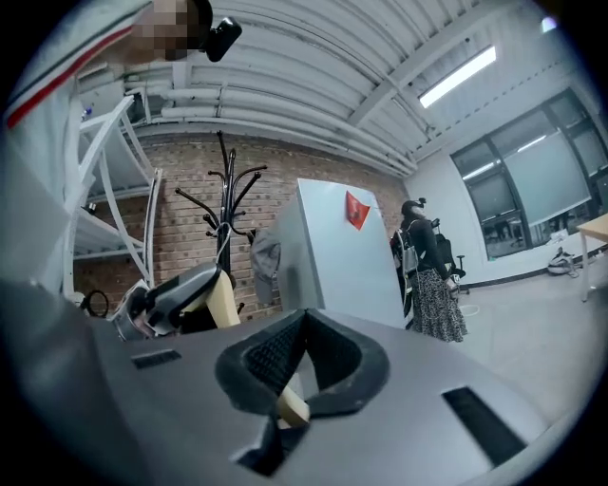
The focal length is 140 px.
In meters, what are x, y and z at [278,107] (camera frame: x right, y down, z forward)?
(-0.243, -1.203, 1.030)

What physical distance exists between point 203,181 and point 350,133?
1664mm

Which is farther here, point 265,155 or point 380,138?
point 380,138

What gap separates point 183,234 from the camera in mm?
841

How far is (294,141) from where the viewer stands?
153.4cm

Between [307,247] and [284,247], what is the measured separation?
0.260m

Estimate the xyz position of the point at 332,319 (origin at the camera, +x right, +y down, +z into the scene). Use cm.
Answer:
(1.8, 5.4, 8.8)

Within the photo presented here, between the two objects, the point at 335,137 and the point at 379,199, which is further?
the point at 379,199

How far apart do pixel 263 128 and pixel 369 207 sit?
128.5 cm

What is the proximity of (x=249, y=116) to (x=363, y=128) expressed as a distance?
1.687 m

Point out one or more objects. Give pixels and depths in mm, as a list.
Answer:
- rack (225, 205): 520 mm

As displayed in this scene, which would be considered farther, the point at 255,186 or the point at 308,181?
the point at 255,186

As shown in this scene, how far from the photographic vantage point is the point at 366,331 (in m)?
0.070

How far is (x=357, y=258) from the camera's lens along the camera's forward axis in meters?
0.600

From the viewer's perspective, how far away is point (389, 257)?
700 millimetres

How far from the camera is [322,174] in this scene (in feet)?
5.259

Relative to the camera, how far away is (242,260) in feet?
3.260

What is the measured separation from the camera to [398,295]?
26.33 inches
